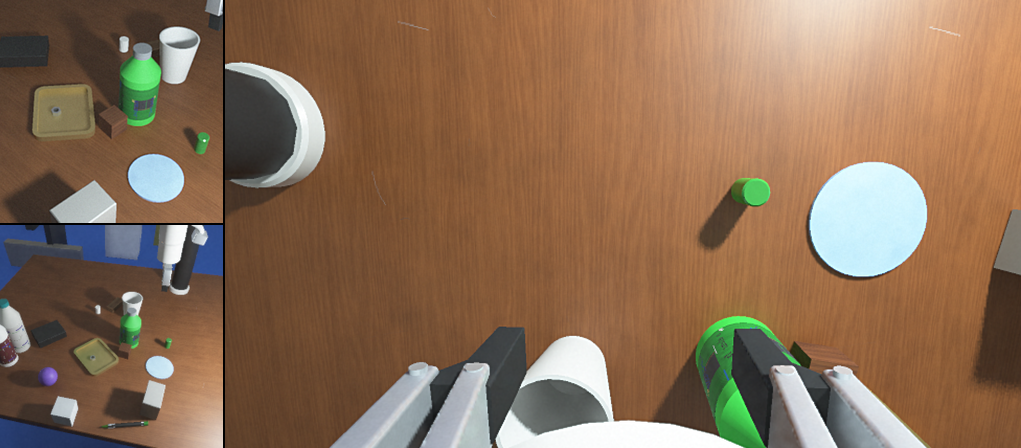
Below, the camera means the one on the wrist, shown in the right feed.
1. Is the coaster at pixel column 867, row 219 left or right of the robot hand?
right
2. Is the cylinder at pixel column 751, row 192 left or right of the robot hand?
right
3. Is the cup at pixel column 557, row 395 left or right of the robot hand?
left
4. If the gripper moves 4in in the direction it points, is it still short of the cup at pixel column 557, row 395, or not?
yes
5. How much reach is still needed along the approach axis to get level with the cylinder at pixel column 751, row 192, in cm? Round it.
17
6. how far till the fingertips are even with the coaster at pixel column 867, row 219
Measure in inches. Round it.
8
